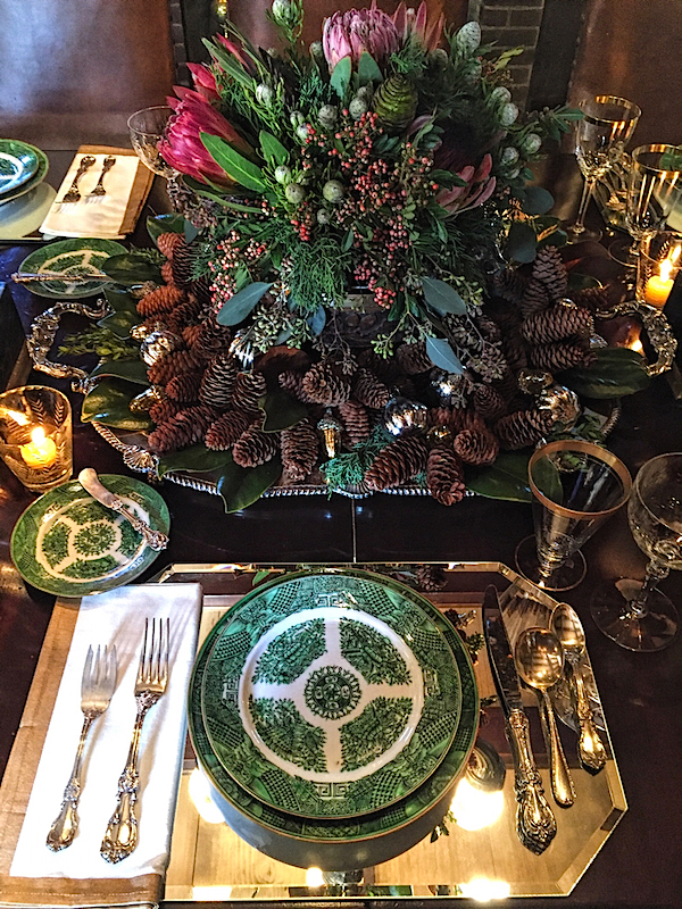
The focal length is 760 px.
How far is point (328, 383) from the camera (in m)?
0.824
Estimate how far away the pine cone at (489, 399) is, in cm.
81.9
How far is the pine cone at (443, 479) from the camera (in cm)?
77.3
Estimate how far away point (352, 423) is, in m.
0.844
